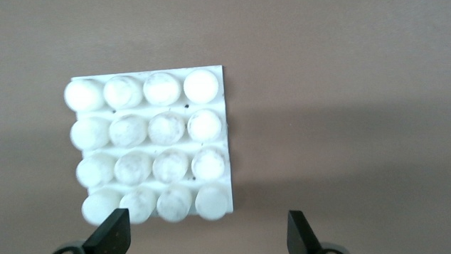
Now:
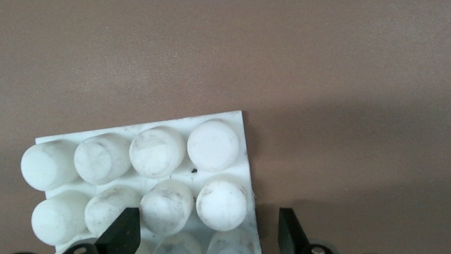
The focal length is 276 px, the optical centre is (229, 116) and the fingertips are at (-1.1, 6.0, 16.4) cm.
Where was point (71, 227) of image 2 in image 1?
[100, 138]
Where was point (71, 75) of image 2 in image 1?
[99, 32]
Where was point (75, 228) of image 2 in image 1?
[102, 139]
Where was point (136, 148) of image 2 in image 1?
[149, 84]
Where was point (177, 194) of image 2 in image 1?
[175, 118]
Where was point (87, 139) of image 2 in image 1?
[113, 77]
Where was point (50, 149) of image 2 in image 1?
[87, 83]
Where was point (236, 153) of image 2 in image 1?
[216, 92]
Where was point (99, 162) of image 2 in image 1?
[122, 93]
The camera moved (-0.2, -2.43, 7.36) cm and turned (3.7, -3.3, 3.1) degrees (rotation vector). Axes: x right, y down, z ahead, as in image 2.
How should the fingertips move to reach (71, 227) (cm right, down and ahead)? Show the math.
In image 1: (100, 138)
Lens distortion: small
With the camera's turn undone = (100, 138) rotated by (-3.7, 3.3, -3.1) degrees = (120, 162)
Parallax in y = 162 - 227 = -65 px
Pixels from centre = 162 - 116 = 46 px
Depth = (focal length × move down - pixels from centre × move ahead) / parallax = (276 × (-2.43) - 46 × 7.36) / (-65) = (-670.68 - 338.56) / (-65) = -1009.24 / (-65) = 15.5 cm
Right of the camera = (x - centre x) × depth / focal length = (71 - 229) × 15.5 / 276 = -8.9 cm
Down from the camera = (y - centre y) × depth / focal length = (227 - 116) × 15.5 / 276 = 6.2 cm
From the fingertips = (right, down, depth) - fingertips = (-8.9, 6.2, 15.5) - (-1.1, 6.0, 16.4) = (-7.8, 0.2, -0.9) cm
If I closed now, would that point be between the fingertips? no
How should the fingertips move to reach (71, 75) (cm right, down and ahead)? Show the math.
In image 1: (99, 32)
Lens distortion: small
With the camera's turn undone = (99, 32) rotated by (-3.7, 3.3, -3.1) degrees = (116, 59)
Parallax in x = 116 - 71 = 45 px
Pixels from centre = 116 - 229 = -113 px
Depth = (focal length × move right - pixels from centre × move ahead) / parallax = (276 × (-0.2) - (-113) × 7.36) / 45 = (-55.2 - (-831.68)) / 45 = 776.48 / 45 = 17.3 cm
Right of the camera = (x - centre x) × depth / focal length = (71 - 229) × 17.3 / 276 = -9.9 cm
Down from the camera = (y - centre y) × depth / focal length = (75 - 116) × 17.3 / 276 = -2.6 cm
From the fingertips = (right, down, depth) - fingertips = (-9.9, -2.6, 17.3) - (-1.1, 6.0, 16.4) = (-8.8, -8.6, 0.9) cm
If I closed now, would that point be between the fingertips? no
